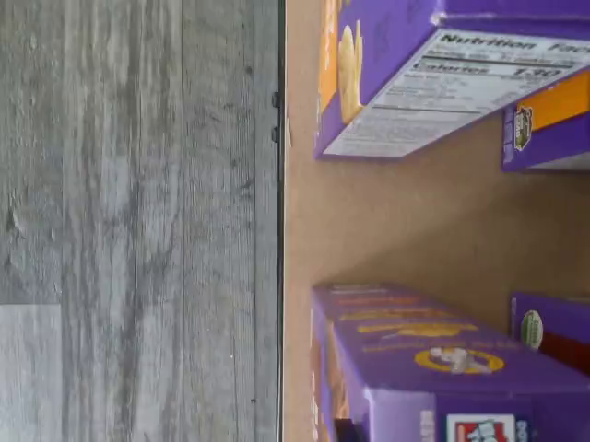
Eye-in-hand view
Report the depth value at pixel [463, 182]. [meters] 0.312
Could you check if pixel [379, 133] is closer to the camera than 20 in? yep
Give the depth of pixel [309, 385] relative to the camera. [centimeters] 30.6
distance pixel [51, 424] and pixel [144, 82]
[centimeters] 22.9
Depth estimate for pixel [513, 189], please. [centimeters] 31.4
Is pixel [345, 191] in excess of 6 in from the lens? yep
